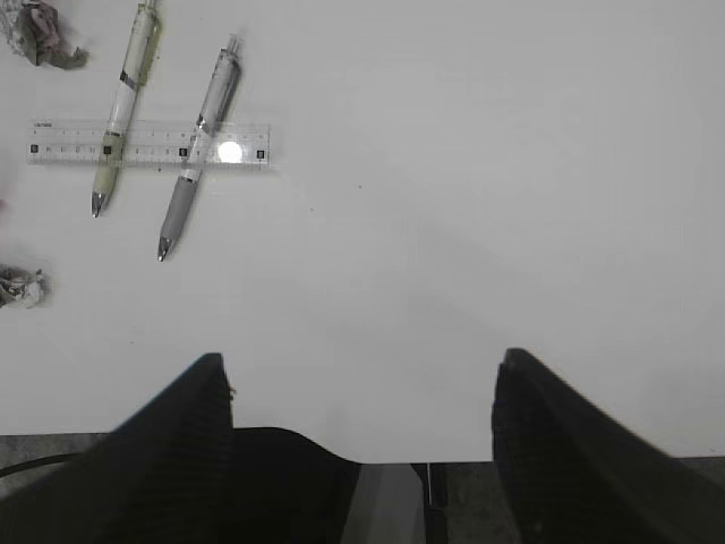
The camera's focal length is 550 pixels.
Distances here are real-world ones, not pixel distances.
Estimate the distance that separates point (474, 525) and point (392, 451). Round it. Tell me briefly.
Best guess: 34 inches.
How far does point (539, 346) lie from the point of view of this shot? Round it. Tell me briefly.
It's roughly 13 inches from the lens.
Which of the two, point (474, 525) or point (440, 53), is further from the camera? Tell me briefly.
Point (474, 525) lies farther out.
